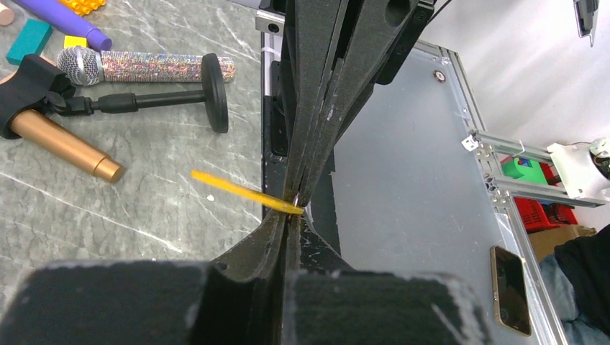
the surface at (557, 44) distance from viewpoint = 102.5 cm
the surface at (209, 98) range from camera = 40.9 cm
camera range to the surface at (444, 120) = 72.8 cm
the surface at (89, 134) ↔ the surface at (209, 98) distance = 16.3 cm
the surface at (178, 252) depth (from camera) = 38.3 cm
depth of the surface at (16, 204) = 34.0 cm
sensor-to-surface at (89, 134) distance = 40.1 cm
